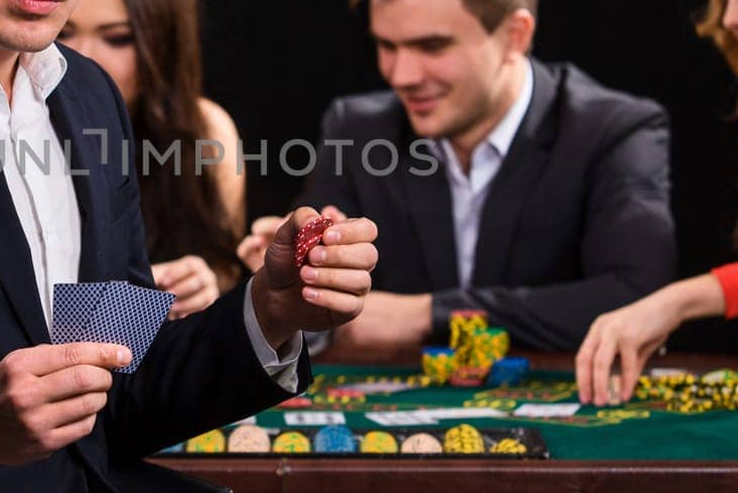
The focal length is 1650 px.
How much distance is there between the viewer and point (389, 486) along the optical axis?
8.16 ft

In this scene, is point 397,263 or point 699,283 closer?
point 699,283

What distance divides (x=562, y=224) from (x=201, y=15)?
1734 millimetres

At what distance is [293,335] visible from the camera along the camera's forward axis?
2.11m

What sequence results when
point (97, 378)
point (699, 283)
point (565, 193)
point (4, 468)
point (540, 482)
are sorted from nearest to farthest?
1. point (97, 378)
2. point (4, 468)
3. point (540, 482)
4. point (699, 283)
5. point (565, 193)

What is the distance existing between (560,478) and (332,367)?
104 centimetres

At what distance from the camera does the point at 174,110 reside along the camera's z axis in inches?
158

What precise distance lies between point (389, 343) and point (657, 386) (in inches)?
25.1

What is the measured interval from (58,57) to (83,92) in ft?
0.43

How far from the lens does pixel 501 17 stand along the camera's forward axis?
4.00 metres

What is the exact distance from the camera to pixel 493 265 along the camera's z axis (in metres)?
3.96

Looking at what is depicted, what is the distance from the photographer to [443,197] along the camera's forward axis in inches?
159

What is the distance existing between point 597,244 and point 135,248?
1743 millimetres

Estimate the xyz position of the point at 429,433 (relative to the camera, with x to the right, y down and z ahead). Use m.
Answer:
(0.09, 0.30, 2.68)

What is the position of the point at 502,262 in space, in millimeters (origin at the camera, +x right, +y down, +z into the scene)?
(314, 37, 3962)

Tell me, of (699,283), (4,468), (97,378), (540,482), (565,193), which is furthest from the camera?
(565,193)

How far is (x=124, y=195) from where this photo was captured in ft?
7.50

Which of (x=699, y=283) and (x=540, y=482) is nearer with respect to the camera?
(x=540, y=482)

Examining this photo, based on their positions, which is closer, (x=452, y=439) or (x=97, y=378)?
(x=97, y=378)

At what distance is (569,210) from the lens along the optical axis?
155 inches

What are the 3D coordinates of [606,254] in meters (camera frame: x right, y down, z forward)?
(0.54, 0.02, 3.83)

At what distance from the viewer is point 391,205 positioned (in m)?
4.07

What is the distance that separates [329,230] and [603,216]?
2056 millimetres
